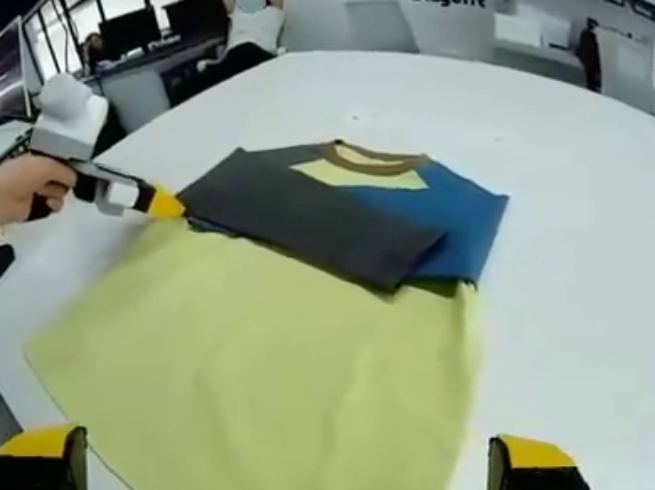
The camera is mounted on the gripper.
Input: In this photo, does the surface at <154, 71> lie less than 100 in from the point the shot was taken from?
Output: yes
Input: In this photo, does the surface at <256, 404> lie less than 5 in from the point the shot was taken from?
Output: no
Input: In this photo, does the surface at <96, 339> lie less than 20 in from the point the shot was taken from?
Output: yes
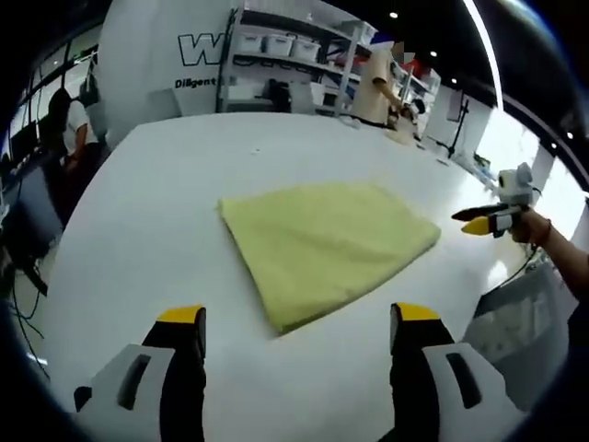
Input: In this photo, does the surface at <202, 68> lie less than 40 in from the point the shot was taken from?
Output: no
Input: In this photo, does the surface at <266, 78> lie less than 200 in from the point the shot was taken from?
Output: yes
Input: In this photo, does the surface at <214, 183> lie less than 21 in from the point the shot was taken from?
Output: yes
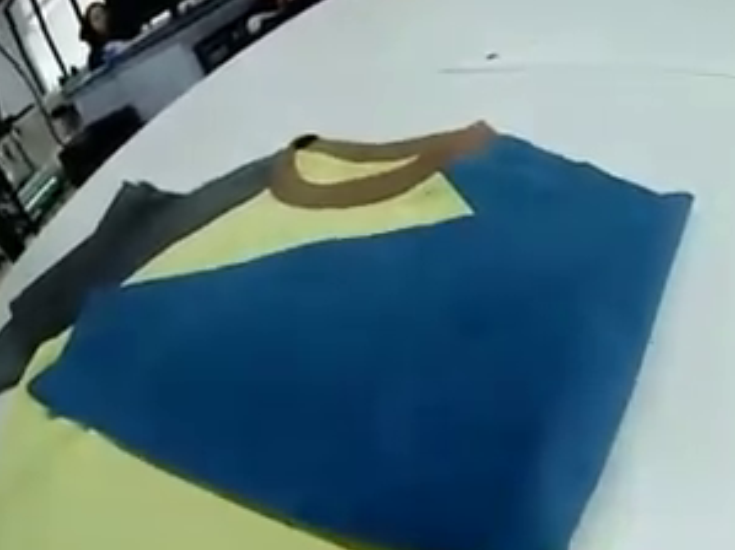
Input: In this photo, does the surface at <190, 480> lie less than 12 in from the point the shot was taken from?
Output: yes
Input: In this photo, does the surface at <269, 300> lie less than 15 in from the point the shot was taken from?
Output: yes
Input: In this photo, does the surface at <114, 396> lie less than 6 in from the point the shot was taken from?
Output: no
